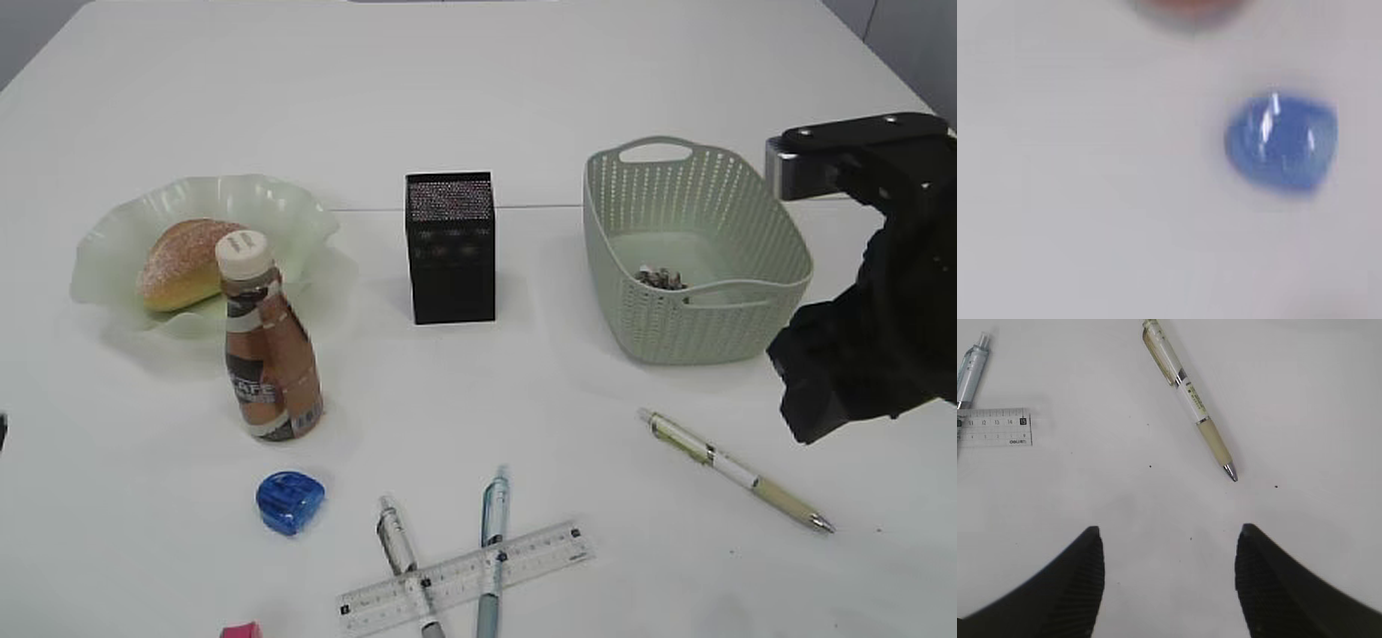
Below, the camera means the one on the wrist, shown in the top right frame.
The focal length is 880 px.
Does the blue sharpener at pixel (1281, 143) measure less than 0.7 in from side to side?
no
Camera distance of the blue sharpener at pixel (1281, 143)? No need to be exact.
33 cm
